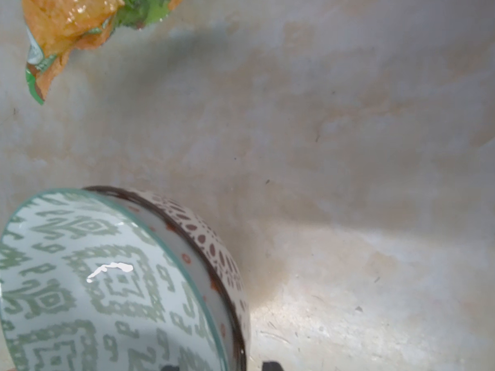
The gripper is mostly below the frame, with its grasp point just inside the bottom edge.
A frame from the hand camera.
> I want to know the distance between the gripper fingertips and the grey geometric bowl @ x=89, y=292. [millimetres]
76
